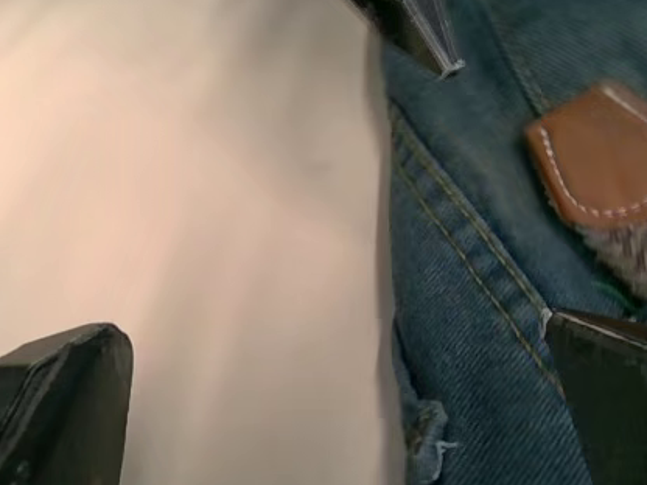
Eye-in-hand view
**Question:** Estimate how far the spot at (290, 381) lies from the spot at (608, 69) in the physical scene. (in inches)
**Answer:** 4.9 inches

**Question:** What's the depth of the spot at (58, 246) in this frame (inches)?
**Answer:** 7.0 inches

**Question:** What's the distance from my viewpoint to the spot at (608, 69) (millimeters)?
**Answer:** 177 millimeters

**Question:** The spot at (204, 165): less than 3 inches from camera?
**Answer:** no

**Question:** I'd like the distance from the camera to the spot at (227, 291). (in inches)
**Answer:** 6.4 inches

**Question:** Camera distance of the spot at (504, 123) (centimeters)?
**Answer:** 17.5 centimeters

